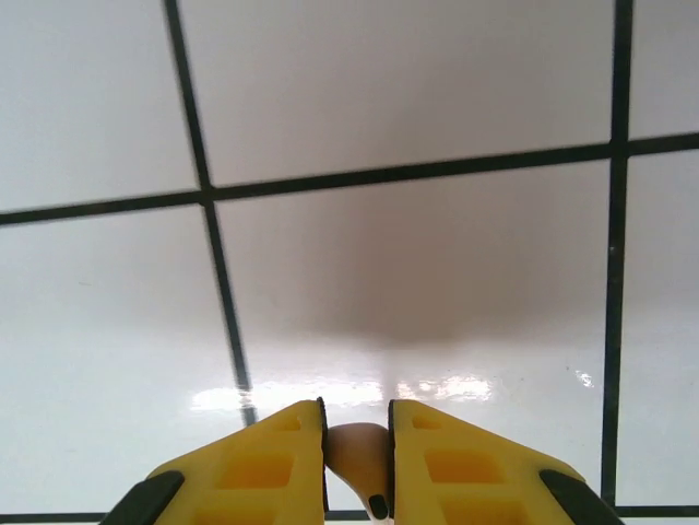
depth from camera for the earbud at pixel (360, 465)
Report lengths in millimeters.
It's 90 millimeters away.

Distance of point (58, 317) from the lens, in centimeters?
12.4 centimeters or so.

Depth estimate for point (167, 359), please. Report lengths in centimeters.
12.4 centimeters, roughly.

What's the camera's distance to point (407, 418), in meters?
I'd estimate 0.080 meters.

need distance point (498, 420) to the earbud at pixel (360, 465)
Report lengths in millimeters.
Roughly 48 millimeters.

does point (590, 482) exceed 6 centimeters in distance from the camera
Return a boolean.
True

